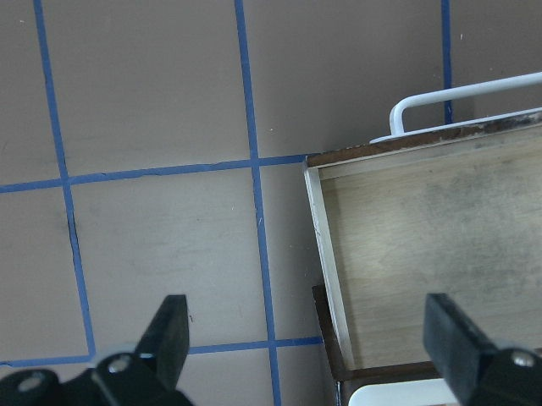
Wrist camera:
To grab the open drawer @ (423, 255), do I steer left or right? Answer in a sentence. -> To bring the tool in line with the open drawer @ (423, 255), nudge it right.
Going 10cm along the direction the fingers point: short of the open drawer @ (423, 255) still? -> Yes.
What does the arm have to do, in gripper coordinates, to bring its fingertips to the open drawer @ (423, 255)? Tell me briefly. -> You'd move 12.2cm to the right, 5.6cm down and 21.2cm forward.
